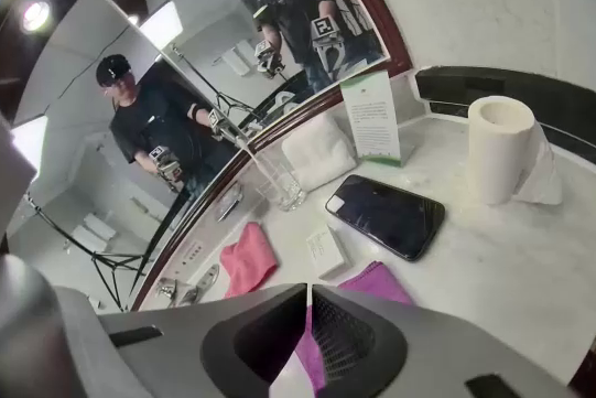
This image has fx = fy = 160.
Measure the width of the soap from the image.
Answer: About 45 mm, judging by the image.
